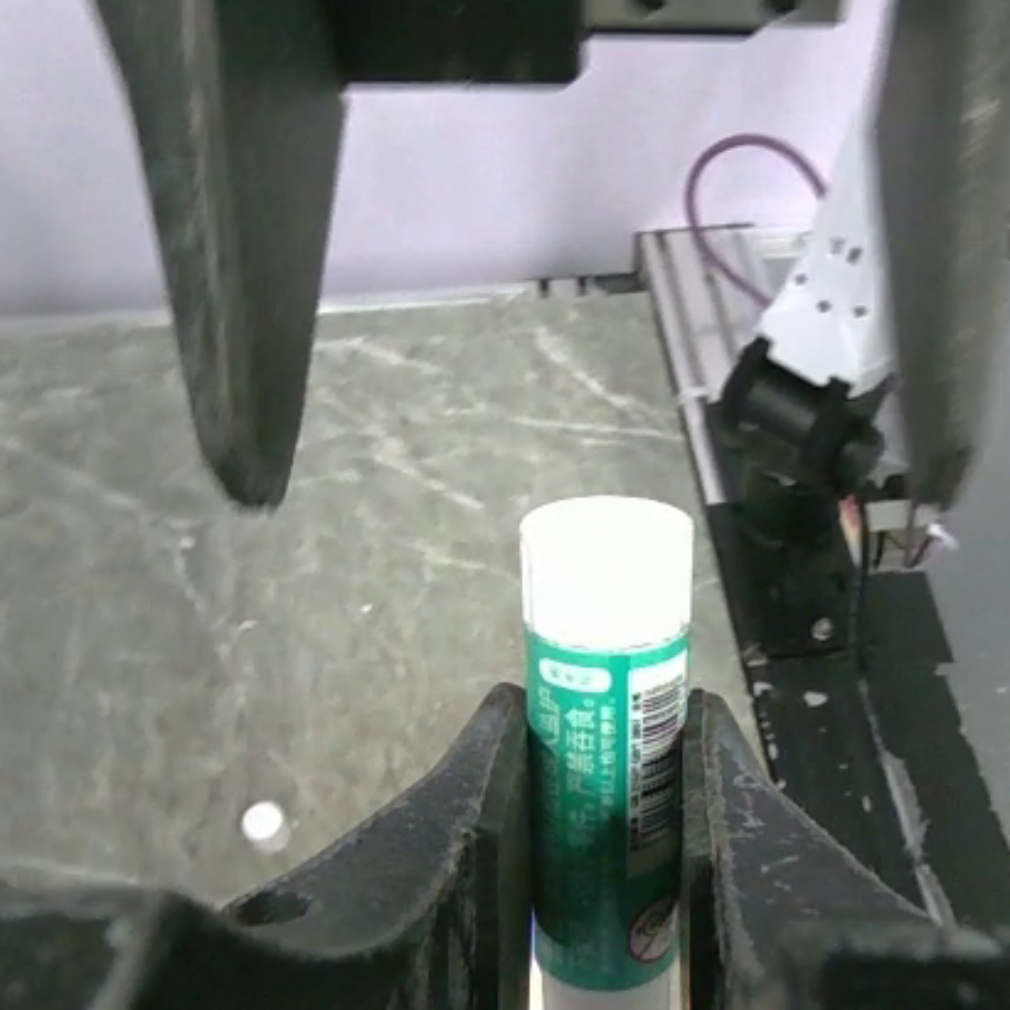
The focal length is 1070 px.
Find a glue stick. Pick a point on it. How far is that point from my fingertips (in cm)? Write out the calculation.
Where the fingertips would meet: at (621, 710), depth ≈ 14.9 cm
Glue stick: at (604, 543), depth ≈ 11.6 cm
Forward = object depth − fingertip depth = 11.6 − 14.9 = -3.3 cm
Right of the fingertips ≈ 0.0 cm
Down from the fingertips ≈ -2.2 cm
Distance = √(forward² + right² + down²) = √((-3.3)² + 0.0² + (-2.2)²) = 4.0 cm
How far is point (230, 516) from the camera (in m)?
0.660
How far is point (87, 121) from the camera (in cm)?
68.0
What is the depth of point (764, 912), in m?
0.076
